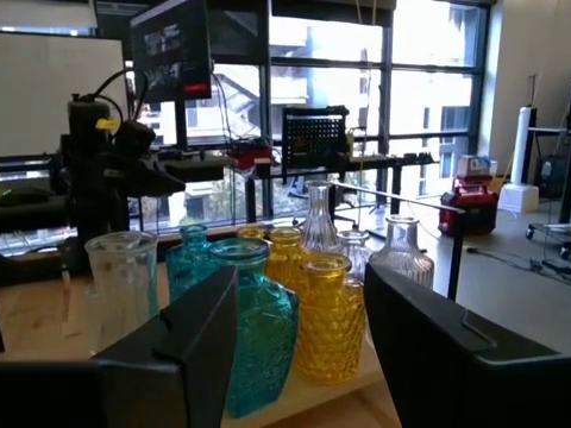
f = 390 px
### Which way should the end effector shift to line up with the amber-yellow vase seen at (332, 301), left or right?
I'm going with right.

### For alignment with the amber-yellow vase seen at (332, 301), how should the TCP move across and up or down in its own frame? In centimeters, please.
Aligning the claw with the amber-yellow vase seen at (332, 301) in the gripper's frame takes 4.1 centimeters right and 11.5 centimeters down.

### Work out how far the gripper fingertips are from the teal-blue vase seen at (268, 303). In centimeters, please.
Around 16.7 centimeters to the teal-blue vase seen at (268, 303).

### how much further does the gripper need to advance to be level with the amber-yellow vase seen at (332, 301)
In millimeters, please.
165 millimeters.

